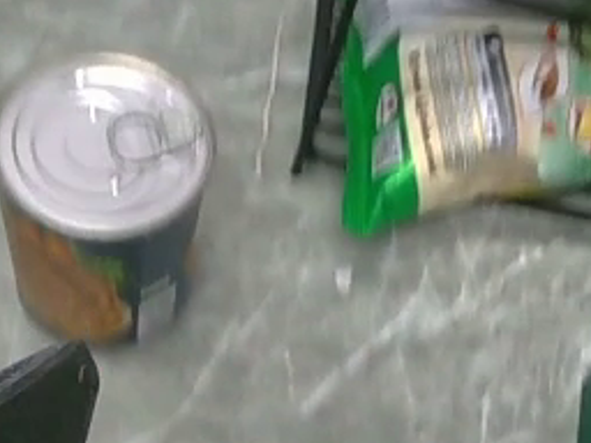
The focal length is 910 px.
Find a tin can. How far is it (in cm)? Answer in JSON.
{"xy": [100, 141], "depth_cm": 30.6}
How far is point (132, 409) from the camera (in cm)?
37.4
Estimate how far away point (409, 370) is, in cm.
41.5
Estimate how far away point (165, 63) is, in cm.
45.7
